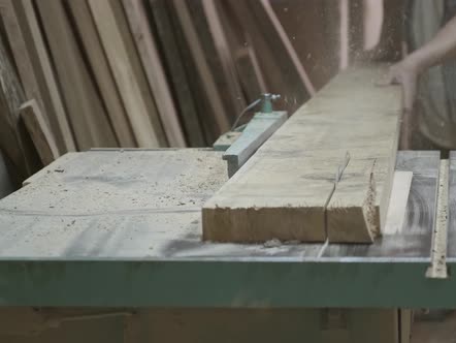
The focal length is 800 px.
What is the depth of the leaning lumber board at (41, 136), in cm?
245.1
